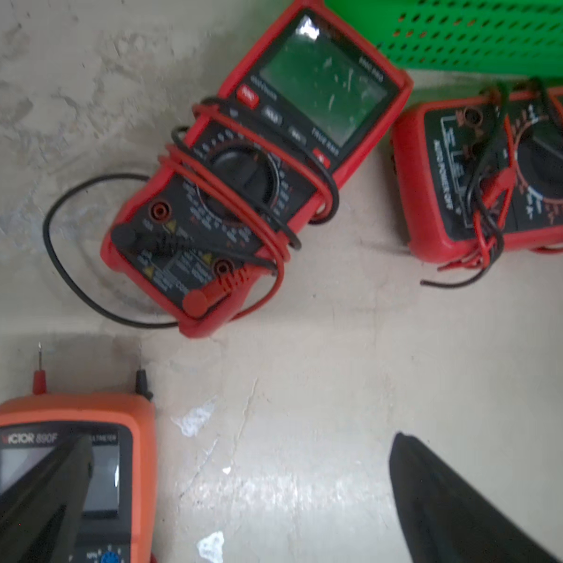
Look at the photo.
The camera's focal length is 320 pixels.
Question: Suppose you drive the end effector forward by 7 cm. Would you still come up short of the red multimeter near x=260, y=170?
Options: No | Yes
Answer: Yes

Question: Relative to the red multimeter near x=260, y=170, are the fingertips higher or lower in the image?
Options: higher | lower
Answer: lower

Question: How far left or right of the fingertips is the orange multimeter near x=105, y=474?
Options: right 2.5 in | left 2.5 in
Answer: left 2.5 in

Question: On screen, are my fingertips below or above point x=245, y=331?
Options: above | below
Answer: below

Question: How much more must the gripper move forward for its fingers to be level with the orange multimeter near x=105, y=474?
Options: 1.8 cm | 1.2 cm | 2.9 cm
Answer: 2.9 cm

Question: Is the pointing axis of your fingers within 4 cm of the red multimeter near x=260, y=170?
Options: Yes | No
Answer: No

